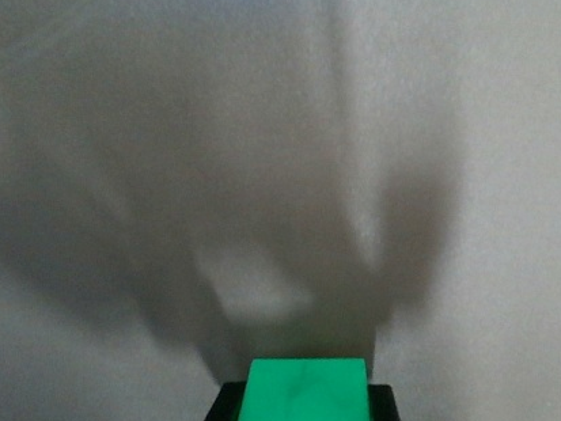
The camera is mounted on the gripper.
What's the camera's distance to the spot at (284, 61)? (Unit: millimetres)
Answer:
130 millimetres
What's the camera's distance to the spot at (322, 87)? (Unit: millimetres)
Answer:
131 millimetres
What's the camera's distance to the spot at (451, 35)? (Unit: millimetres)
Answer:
126 millimetres
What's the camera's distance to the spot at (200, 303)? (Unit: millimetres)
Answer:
151 millimetres
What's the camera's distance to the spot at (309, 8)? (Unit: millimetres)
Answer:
127 millimetres
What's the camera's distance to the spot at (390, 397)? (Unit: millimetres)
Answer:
145 millimetres
